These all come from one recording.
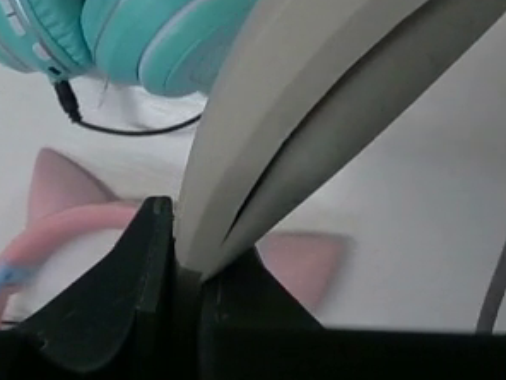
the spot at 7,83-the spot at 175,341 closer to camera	spot at 175,341
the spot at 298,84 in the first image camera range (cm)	9
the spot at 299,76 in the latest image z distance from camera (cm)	9
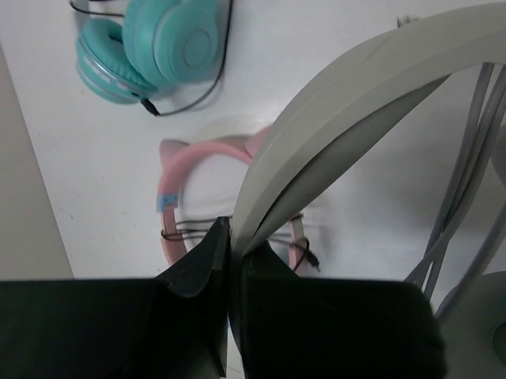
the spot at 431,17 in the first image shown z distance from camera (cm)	9
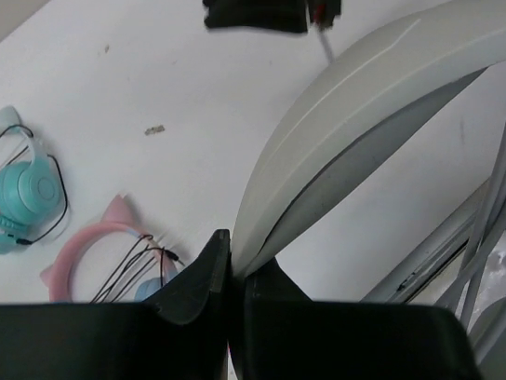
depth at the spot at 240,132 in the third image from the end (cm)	9
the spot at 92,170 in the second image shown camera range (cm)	44
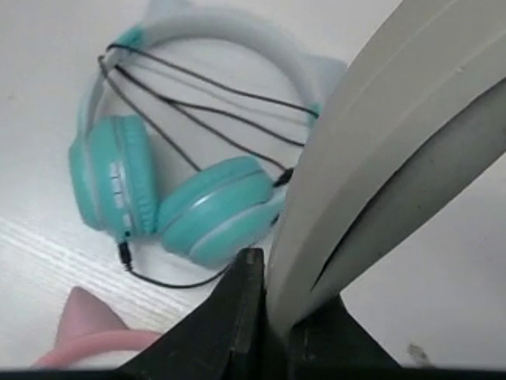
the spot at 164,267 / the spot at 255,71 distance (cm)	17
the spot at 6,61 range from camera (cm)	50
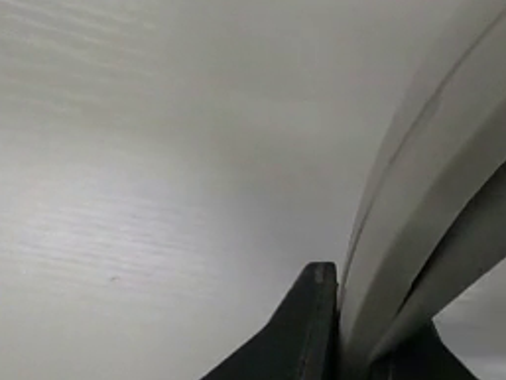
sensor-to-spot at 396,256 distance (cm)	9
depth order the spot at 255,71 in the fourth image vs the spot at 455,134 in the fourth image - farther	spot at 255,71 in the fourth image
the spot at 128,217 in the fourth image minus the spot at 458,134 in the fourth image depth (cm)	32
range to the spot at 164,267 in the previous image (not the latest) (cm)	47
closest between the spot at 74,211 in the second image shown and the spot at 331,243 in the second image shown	spot at 331,243 in the second image shown
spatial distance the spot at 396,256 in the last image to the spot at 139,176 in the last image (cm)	12
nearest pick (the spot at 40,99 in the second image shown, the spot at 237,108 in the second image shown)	spot at 237,108 in the second image shown
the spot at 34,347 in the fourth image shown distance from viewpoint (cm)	46
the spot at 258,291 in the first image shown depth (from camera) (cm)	9
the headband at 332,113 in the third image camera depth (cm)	8
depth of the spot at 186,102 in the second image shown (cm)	33
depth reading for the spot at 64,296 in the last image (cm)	22
